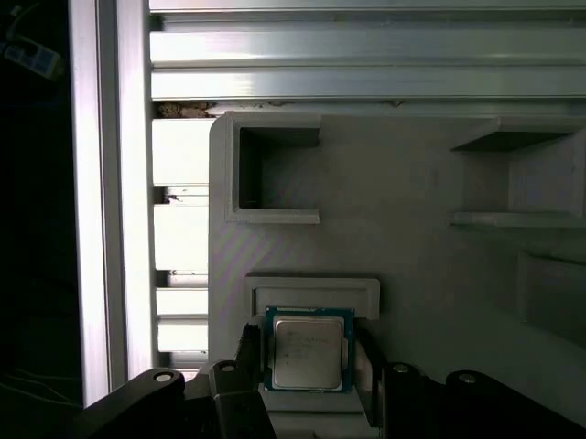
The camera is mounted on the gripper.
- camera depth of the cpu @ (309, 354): 0.15 metres
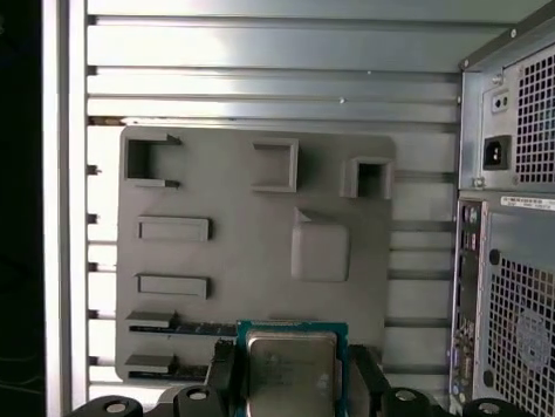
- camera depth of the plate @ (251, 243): 0.37 metres
